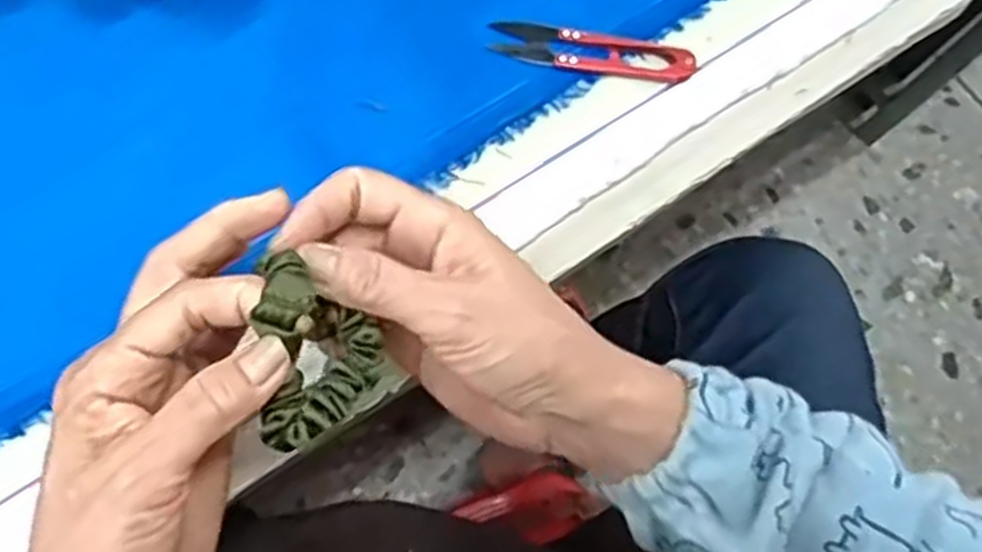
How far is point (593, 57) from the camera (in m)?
0.44
